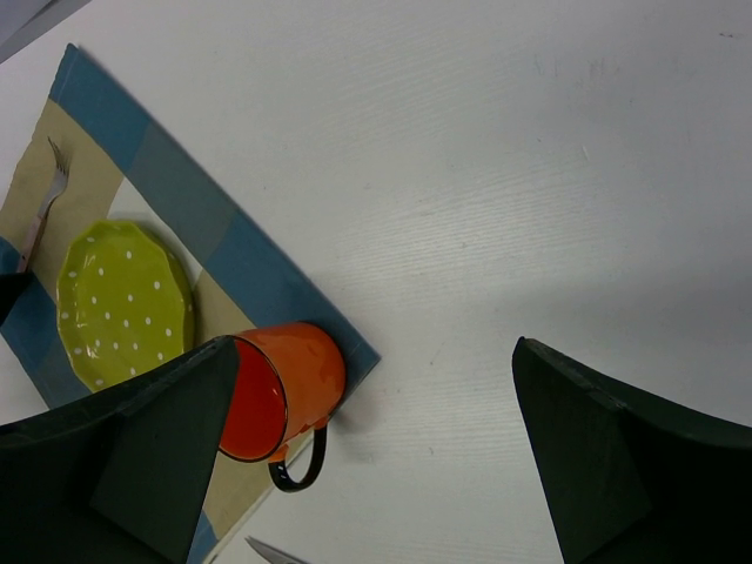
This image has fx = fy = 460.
If the mug were moved to the opposite side of the gripper, would it then be to the right of the gripper from the camera's view?
yes
Holding the gripper still, which way must the mug be shifted, right or left as the camera sees it, to end up at the gripper?
right
